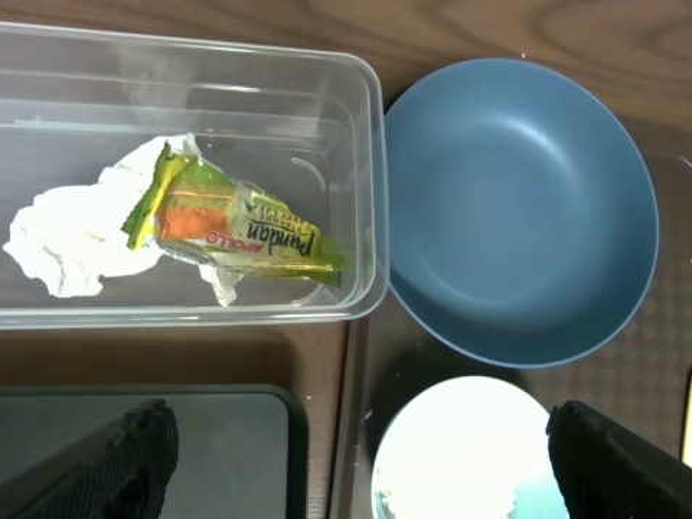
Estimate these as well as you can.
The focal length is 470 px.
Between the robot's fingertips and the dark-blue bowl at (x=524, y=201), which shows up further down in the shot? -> the robot's fingertips
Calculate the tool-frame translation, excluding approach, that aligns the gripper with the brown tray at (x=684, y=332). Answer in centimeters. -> right 25 cm; down 13 cm
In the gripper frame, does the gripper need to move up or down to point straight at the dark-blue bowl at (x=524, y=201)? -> down
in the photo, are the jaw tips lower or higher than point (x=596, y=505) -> higher
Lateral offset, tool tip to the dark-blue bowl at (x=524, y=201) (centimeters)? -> right 12 cm
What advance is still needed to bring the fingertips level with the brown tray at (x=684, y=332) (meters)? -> 0.23 m
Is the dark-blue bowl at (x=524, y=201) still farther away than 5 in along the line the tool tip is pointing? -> yep
